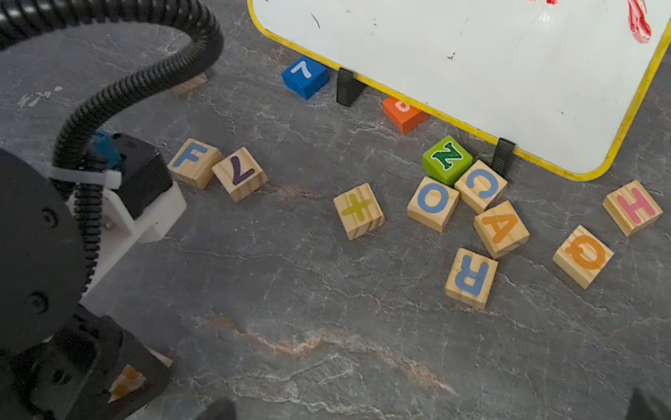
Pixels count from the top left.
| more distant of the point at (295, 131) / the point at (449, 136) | The point at (295, 131) |
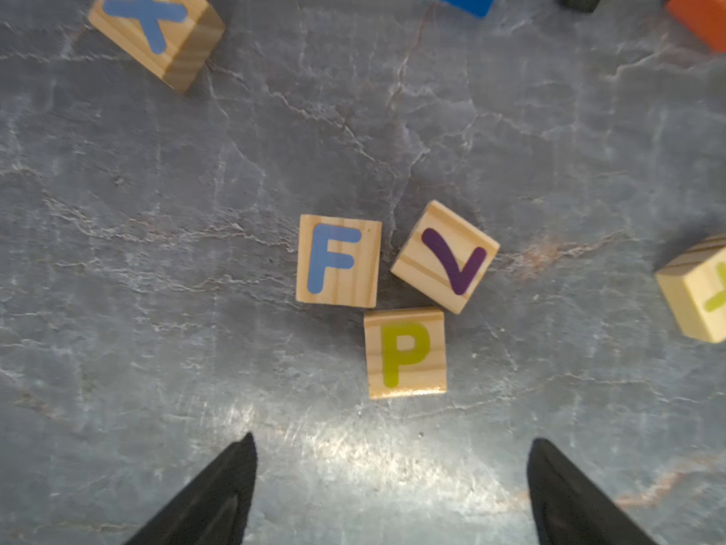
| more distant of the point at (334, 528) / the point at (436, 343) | The point at (334, 528) |
